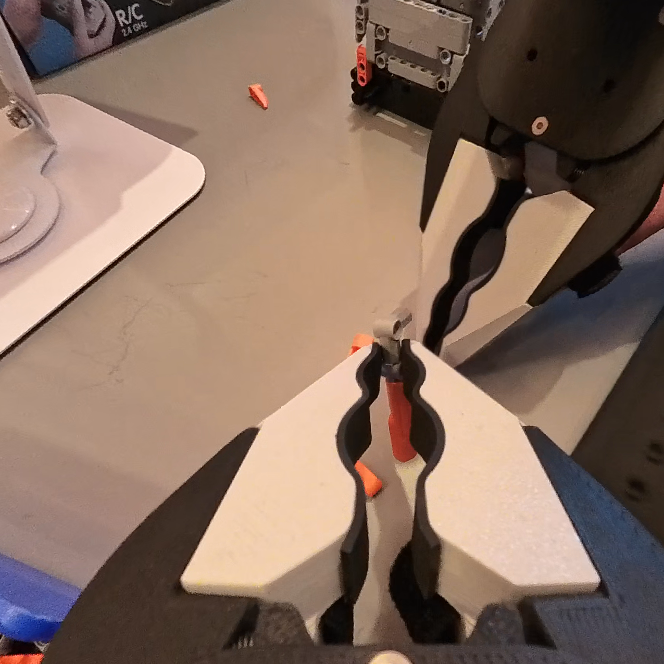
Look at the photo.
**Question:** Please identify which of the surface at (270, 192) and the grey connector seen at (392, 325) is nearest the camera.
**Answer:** The grey connector seen at (392, 325), by the look of it.

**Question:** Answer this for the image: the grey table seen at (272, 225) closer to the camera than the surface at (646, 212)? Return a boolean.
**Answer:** false

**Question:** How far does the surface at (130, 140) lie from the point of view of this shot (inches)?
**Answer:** It's 13.2 in away.

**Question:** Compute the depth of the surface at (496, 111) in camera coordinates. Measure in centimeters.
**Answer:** Looks like 16.2 cm.

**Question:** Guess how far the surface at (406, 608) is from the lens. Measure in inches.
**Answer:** 6.1 in, roughly.

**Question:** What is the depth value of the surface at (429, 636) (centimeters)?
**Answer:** About 14.8 cm from the camera.

